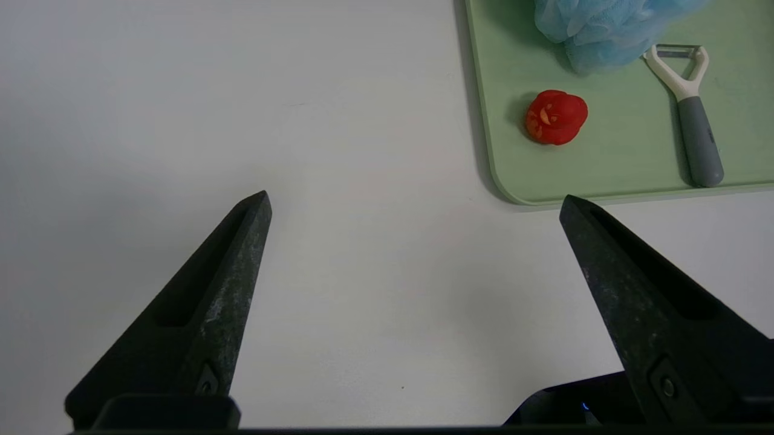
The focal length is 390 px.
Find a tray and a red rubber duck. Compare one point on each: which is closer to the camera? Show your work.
Tray: pixel (621, 162), depth: about 34.6 cm
Red rubber duck: pixel (557, 113), depth: about 30.8 cm
Comparison: 30.8 < 34.6
Answer: red rubber duck
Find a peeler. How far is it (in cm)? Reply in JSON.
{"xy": [705, 165], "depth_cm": 34.4}
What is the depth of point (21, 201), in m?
0.244
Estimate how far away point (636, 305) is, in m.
0.085
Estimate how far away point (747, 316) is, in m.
0.354
